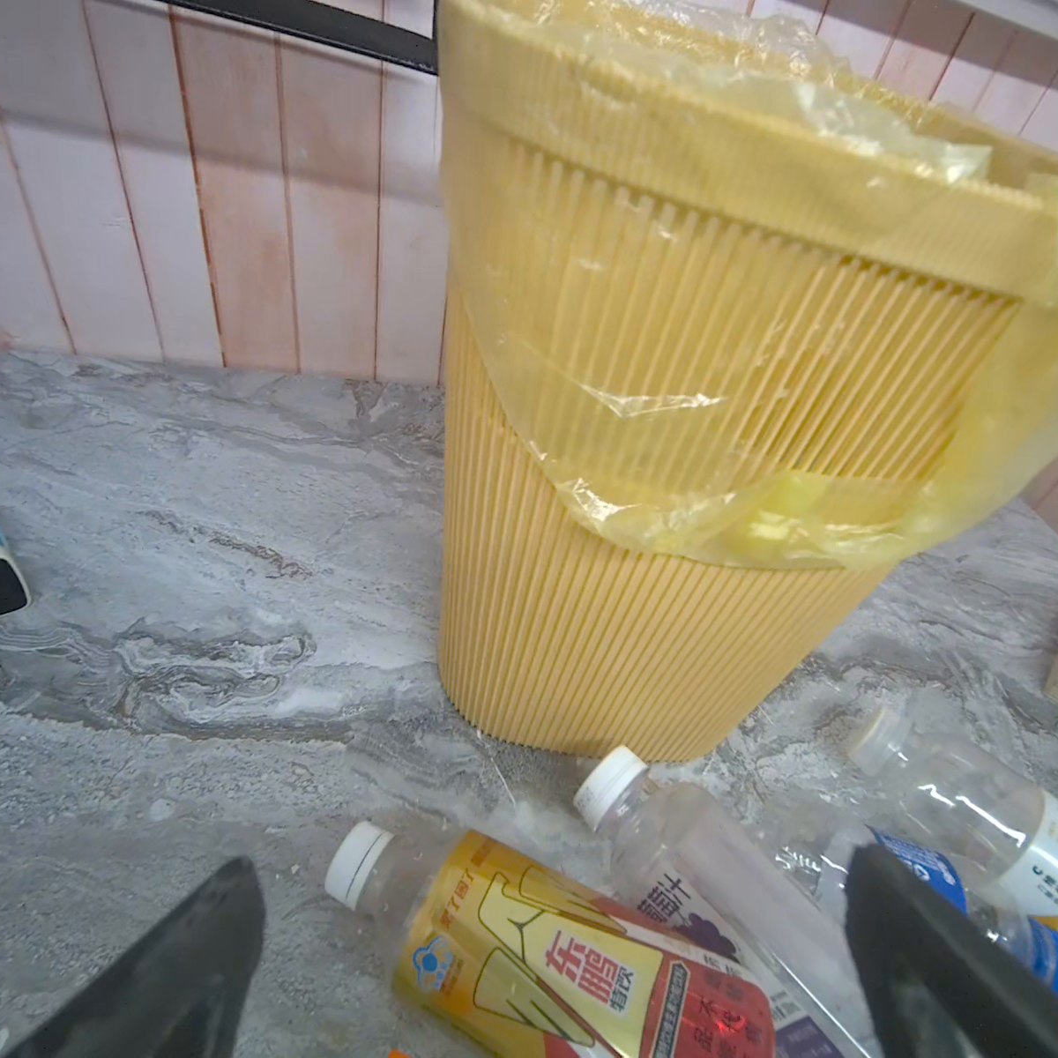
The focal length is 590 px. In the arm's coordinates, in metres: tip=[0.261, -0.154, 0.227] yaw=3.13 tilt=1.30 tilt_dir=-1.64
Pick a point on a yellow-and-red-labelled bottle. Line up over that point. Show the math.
Yellow-and-red-labelled bottle: at (550, 971)
Going straight down, the gripper lands: below the image
Error right in the image ≈ 0.033 m
Error up in the image ≈ 0.028 m
Image right, in the arm's axes = (cos(yaw), sin(yaw)) = (cos(3.13), sin(3.13)) = (-1.000, 0.012)
Image up, in the arm's axes = (-sin(yaw), cos(yaw)) = (-0.012, -1.000)
Move = error right × image right + error up × image up = 0.033 × (-1.000, 0.012) + 0.028 × (-0.012, -1.000) = (-0.033, -0.028) m
Target = tip + move = (0.261, -0.154) + (-0.033, -0.028) = (0.228, -0.182) m
Distance to move = √((-0.033)² + (-0.028)²) = 0.043 m
Lined up before moving (within 0.02 m)? 0.043 ≥ 0.02, so no
